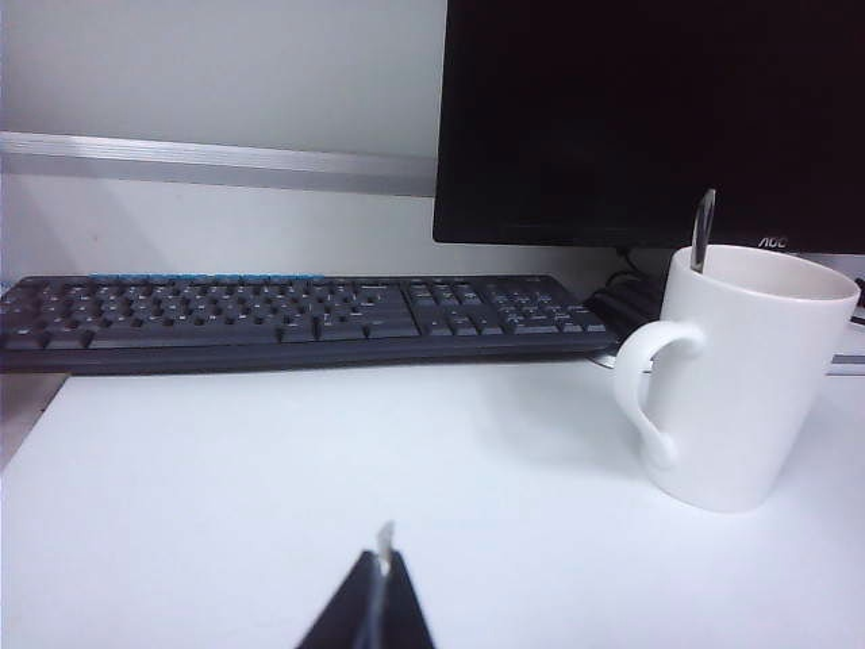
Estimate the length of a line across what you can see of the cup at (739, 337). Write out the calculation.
Real size: about 14.3 cm
Endpoints: (658, 486), (786, 254)
Size in pixels = sqrt((786 - 658)^2 + (486 - 254)^2) = 265 px
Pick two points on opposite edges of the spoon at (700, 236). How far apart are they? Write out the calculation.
Real size: about 3.9 cm
Endpoints: (695, 271), (708, 190)
Size in pixels = sqrt((708 - 695)^2 + (271 - 190)^2) = 82 px
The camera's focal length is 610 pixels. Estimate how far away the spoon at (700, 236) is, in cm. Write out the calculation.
Depth = focal length * real size / size in pixels = 610 * 3.9 / 82 = 29.0 cm
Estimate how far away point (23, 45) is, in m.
0.526
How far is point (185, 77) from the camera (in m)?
0.554
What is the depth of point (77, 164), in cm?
55.8
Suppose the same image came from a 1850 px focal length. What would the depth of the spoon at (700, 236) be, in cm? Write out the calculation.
Depth = focal length * real size / size in pixels = 1850 * 3.9 / 82 = 88.0 cm
